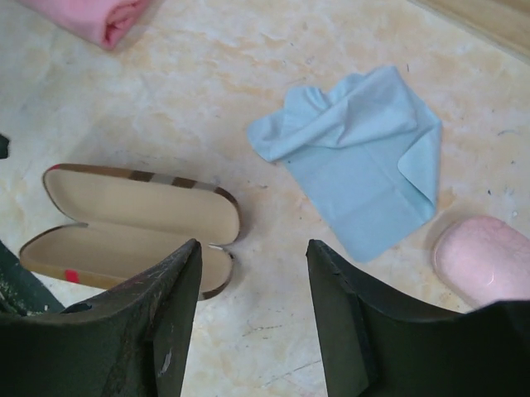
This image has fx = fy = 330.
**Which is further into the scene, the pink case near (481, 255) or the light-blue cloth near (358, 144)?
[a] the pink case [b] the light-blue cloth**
b

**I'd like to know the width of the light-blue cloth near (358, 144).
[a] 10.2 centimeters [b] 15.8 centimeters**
b

